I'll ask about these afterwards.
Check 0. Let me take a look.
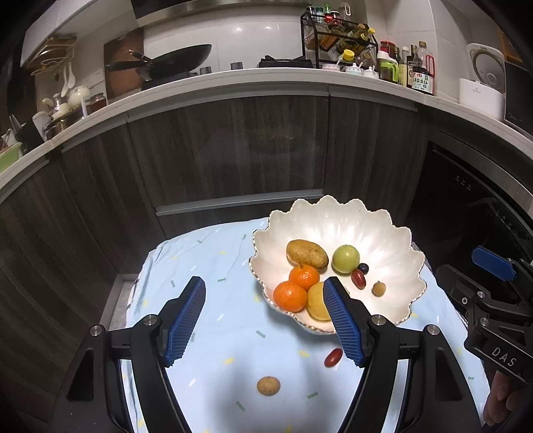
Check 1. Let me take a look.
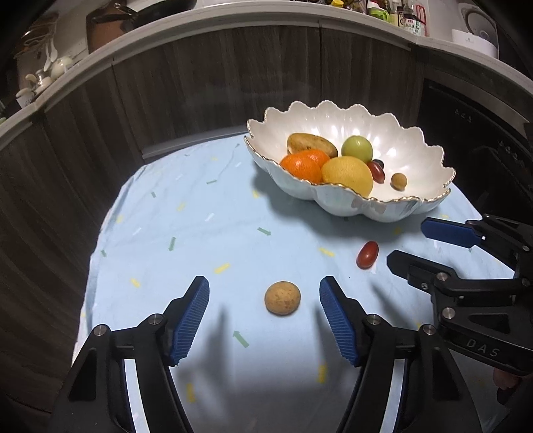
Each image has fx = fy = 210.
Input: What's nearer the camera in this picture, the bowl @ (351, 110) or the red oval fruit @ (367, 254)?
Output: the red oval fruit
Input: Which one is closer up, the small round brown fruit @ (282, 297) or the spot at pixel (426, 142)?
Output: the small round brown fruit @ (282, 297)
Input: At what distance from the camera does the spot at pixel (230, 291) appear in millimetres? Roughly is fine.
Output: about 165 millimeters
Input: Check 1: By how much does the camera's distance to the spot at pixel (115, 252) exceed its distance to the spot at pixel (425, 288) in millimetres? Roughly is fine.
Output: about 104 millimeters
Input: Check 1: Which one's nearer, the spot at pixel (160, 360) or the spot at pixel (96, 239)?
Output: the spot at pixel (160, 360)
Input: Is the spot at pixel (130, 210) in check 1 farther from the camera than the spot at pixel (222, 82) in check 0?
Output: no
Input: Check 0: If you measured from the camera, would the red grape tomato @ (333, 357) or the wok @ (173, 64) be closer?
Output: the red grape tomato
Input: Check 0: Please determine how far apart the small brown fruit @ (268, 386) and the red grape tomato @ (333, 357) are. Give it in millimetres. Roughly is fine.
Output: about 90 millimeters
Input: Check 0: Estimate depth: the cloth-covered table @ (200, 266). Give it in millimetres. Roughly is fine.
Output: about 359 millimeters
